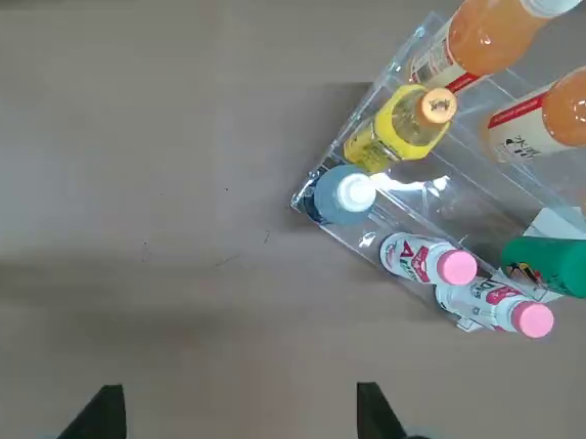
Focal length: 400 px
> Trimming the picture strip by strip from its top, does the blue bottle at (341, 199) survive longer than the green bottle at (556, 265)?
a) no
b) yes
a)
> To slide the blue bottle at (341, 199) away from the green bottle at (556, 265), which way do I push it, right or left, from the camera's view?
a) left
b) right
a)
